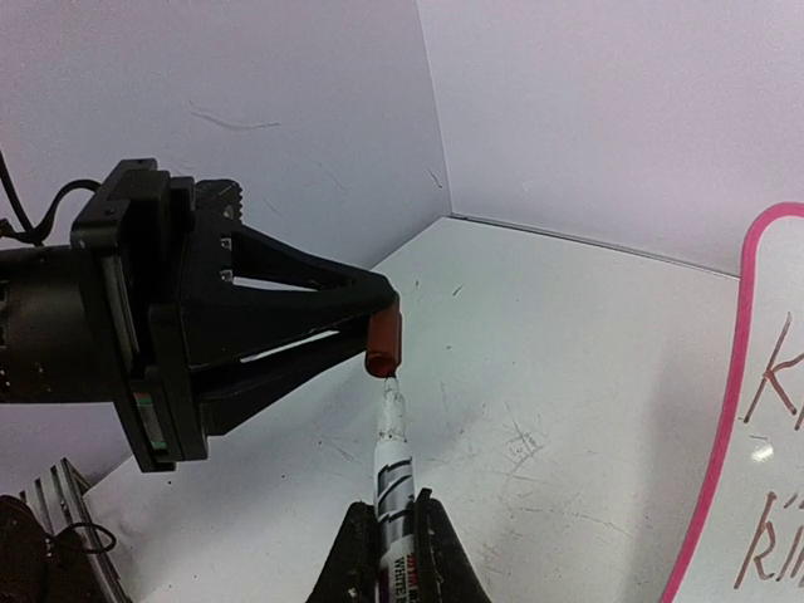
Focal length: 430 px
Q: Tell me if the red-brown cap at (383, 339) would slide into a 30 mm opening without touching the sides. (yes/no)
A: Yes
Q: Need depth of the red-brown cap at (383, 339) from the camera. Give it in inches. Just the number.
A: 6.0
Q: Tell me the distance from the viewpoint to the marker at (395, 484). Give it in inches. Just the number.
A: 3.7
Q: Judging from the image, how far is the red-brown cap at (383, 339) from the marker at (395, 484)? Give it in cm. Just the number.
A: 6.6
